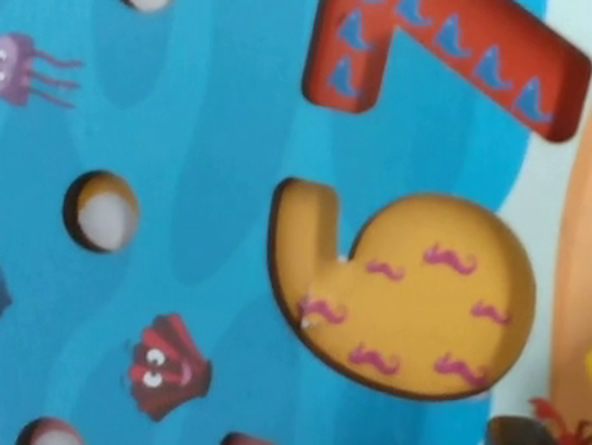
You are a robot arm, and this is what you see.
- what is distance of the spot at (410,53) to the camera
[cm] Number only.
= 12.8
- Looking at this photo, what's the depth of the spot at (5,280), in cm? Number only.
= 14.4
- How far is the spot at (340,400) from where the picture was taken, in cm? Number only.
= 13.2
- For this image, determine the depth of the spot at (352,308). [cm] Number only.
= 13.3
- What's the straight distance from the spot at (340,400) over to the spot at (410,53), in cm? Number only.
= 4.8
